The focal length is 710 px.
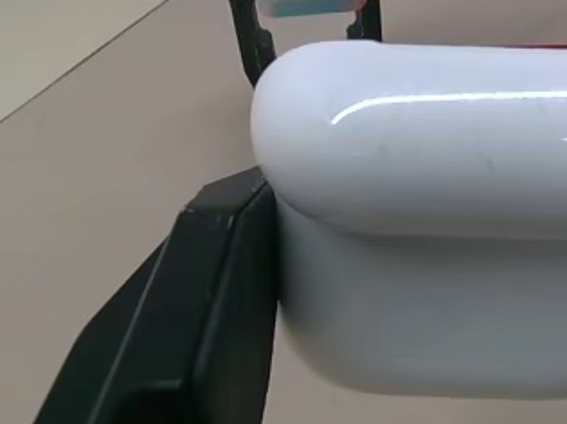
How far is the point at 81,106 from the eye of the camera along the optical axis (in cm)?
43.0

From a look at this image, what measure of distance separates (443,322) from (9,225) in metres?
0.283

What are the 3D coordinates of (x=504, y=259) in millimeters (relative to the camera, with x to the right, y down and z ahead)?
(26, 6, 83)

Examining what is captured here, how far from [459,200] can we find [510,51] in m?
0.017

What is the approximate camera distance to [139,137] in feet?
1.249

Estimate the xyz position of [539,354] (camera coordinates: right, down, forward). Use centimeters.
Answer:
(3.2, 1.8, 8.7)

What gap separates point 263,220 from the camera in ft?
0.288

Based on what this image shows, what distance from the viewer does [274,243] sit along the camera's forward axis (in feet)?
0.303

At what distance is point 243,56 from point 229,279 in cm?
27.2

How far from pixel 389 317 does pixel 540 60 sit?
0.119 feet

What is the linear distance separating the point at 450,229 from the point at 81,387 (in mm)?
39

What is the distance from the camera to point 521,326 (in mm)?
86

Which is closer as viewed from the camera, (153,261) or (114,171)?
(153,261)

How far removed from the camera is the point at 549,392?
0.089m

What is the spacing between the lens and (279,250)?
9.2 centimetres

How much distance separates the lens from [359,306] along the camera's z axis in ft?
0.290

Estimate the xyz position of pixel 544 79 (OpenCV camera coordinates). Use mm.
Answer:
(27, -14, 71)

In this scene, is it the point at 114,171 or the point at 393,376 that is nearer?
the point at 393,376

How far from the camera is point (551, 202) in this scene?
0.071 meters

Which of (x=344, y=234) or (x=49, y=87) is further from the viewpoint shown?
(x=49, y=87)

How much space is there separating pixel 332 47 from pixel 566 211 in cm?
3.1
